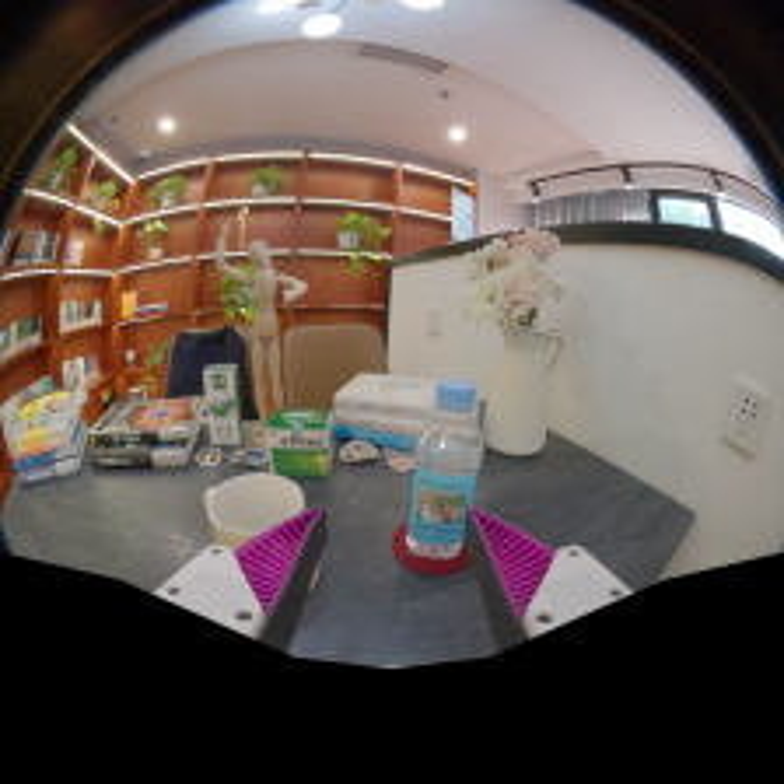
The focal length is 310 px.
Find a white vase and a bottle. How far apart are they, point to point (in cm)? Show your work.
White vase: at (516, 414), depth ≈ 46.1 cm
Bottle: at (449, 449), depth ≈ 22.9 cm
Difference across the image ≈ 15.3 cm
Depth difference = 46.1 - 22.9 = 23.2 cm
Distance = √(difference across the image² + depth difference²) = √(15.3² + 23.2²) = 27.8 cm
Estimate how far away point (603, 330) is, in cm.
44.0
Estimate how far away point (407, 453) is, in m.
0.470
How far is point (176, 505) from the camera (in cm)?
28.4
